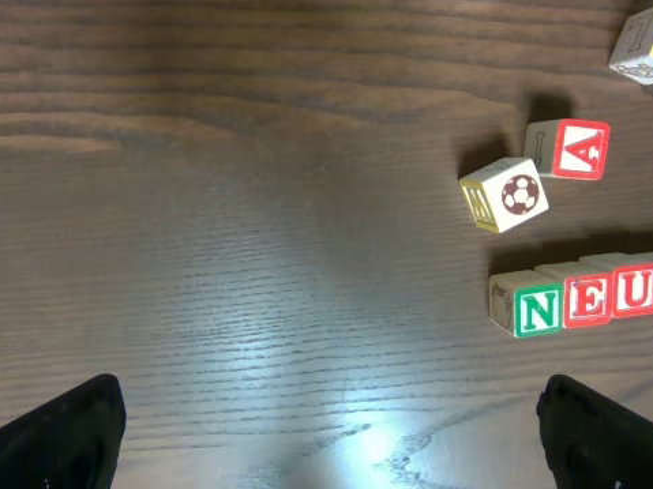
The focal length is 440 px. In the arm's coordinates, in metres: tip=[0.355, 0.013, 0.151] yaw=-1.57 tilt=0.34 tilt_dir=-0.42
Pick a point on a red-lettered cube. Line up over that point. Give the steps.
Red-lettered cube: pixel (565, 142)
Going straight down, the gripper lands at: (285, 263)
Gap right in the picture ~ 0.144 m
Gap up in the picture ~ 0.068 m
Picture right, in the arm's axes = (cos(yaw), sin(yaw)) = (cos(-1.57), sin(-1.57)) = (0.001, -1.000)
Picture up, in the arm's axes = (-sin(yaw), cos(yaw)) = (1.000, 0.001)
Move = gap right * picture right + gap up * picture up = 0.144 * (0.001, -1.000) + 0.068 * (1.000, 0.001) = (0.068, -0.144) m
Goal = tip + move = (0.355, 0.013) + (0.068, -0.144) = (0.423, -0.131) m
Distance to move = sqrt(0.068**2 + (-0.144)**2) = 0.159 m
Lined up before moving (within 0.02 m)? 0.159 >= 0.02, so no
